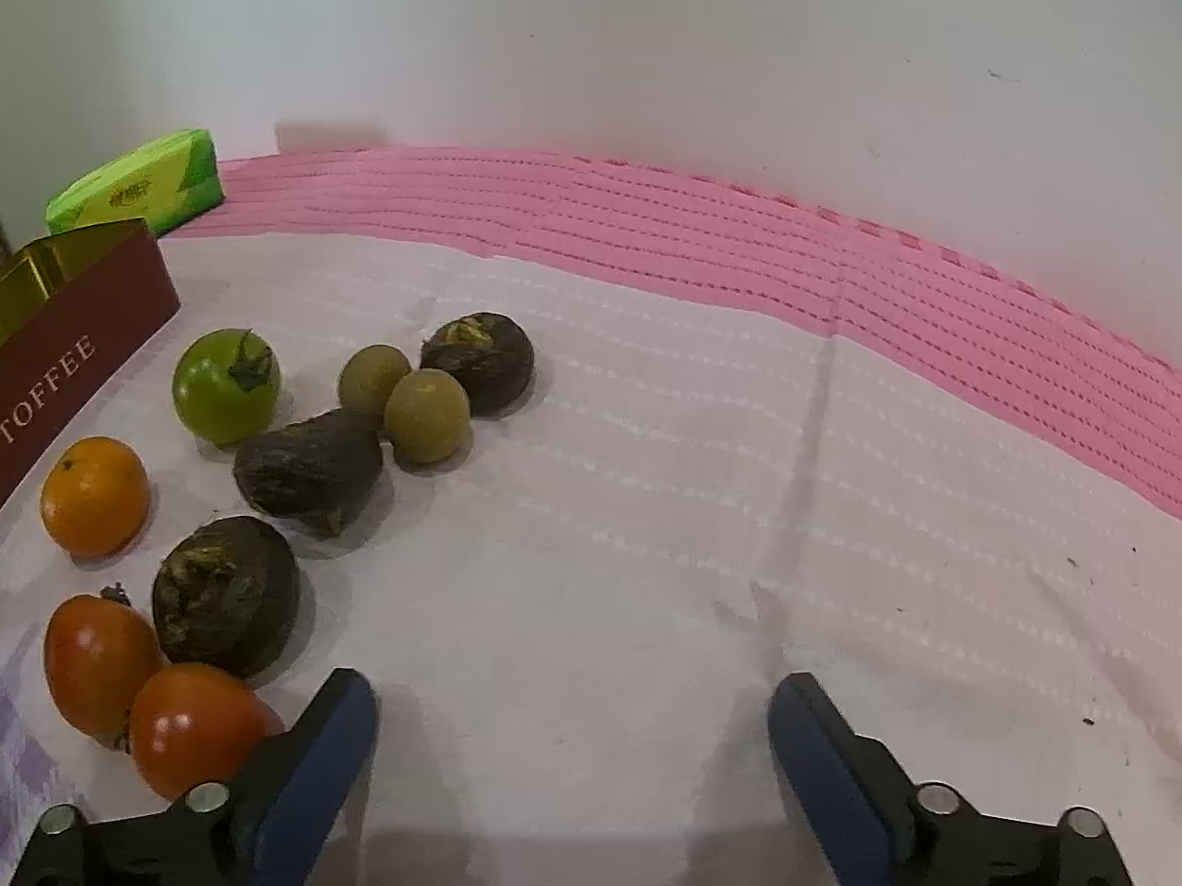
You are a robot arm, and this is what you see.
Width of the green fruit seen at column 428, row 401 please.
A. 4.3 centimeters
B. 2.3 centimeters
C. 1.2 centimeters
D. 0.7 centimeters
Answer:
B. 2.3 centimeters
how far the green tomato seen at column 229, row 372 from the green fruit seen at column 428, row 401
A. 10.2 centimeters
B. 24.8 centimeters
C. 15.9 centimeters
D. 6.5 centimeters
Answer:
D. 6.5 centimeters
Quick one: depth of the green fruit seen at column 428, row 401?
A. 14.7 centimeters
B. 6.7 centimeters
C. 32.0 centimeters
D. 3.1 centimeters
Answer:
A. 14.7 centimeters
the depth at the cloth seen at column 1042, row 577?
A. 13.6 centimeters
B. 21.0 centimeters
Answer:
A. 13.6 centimeters
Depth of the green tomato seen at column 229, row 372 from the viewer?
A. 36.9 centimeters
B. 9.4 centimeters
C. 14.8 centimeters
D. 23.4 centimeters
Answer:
C. 14.8 centimeters
